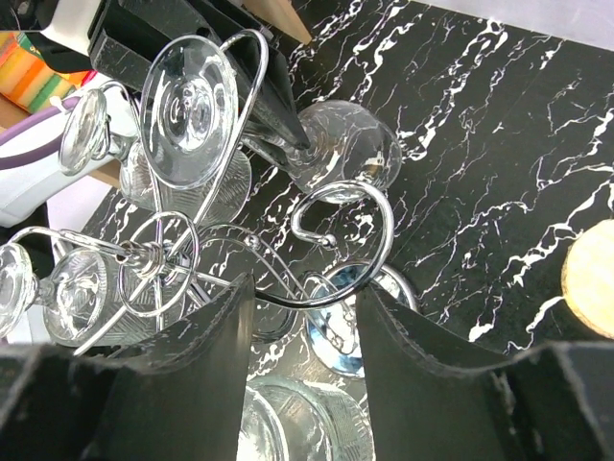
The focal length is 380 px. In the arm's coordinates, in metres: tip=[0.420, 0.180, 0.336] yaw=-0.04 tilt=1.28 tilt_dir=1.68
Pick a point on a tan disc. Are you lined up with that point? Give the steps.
Tan disc: pixel (587, 278)
Going straight down, the gripper lands at: (437, 346)
Error right in the picture ≈ 0.147 m
Error up in the picture ≈ 0.051 m
Picture right, in the arm's axes = (cos(yaw), sin(yaw)) = (cos(-0.04), sin(-0.04)) = (0.999, -0.040)
Picture up, in the arm's axes = (-sin(yaw), cos(yaw)) = (0.040, 0.999)
Move = error right × picture right + error up × picture up = 0.147 × (0.999, -0.040) + 0.051 × (0.040, 0.999) = (0.149, 0.045) m
New position = tip + move = (0.420, 0.180) + (0.149, 0.045) = (0.569, 0.225) m
Distance to move = √(0.149² + 0.045²) = 0.156 m
Lined up (within 0.02 m)? 0.156 ≥ 0.02, so no
